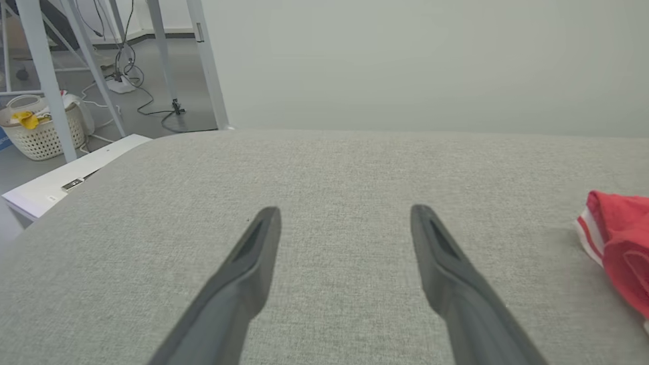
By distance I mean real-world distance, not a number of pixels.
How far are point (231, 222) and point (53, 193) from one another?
2.060ft

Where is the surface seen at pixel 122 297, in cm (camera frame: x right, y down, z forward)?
(-13.6, 7.8, 21.7)

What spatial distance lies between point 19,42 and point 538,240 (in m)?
2.881

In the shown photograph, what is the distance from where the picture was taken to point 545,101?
0.527m

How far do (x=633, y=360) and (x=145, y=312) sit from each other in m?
0.284

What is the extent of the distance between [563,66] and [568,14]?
0.250ft

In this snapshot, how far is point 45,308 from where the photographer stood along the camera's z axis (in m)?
0.215

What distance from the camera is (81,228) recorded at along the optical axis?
0.933 ft

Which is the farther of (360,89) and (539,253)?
(360,89)

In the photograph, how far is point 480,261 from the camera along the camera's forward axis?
0.716 ft

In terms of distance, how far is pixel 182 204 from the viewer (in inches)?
11.65

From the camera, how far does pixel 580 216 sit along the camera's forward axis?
22.9 centimetres

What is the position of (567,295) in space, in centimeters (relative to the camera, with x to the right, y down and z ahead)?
(15.1, 7.0, 19.2)

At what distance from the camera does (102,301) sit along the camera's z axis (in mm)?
216

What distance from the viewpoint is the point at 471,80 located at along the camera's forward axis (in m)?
0.518

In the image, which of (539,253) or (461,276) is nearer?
(461,276)

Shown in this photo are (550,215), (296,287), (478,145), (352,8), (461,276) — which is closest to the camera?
(461,276)

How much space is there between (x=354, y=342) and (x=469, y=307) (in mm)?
128

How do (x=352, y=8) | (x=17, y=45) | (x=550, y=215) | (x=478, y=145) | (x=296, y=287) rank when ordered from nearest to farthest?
(x=296, y=287) < (x=550, y=215) < (x=478, y=145) < (x=352, y=8) < (x=17, y=45)

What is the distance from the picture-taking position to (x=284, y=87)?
1.790ft

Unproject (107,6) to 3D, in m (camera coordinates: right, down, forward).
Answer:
(-1.562, -1.271, 2.368)

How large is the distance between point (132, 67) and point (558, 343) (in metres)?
2.459
